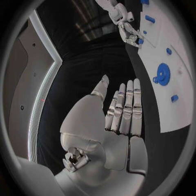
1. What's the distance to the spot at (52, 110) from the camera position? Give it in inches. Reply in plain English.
The estimated depth of the spot at (52, 110) from the camera is 28.6 inches.
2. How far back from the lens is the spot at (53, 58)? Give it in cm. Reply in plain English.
In camera coordinates, the spot at (53, 58) has a depth of 104.9 centimetres.
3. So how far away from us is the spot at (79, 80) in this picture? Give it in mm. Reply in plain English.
In this image, the depth of the spot at (79, 80) is roughly 840 millimetres.
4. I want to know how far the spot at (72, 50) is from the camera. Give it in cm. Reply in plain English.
The spot at (72, 50) sits 123.4 centimetres from the camera.
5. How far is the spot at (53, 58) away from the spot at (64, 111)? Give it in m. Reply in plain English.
The distance of the spot at (53, 58) from the spot at (64, 111) is about 1.283 metres.
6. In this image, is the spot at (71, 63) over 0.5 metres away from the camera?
Yes
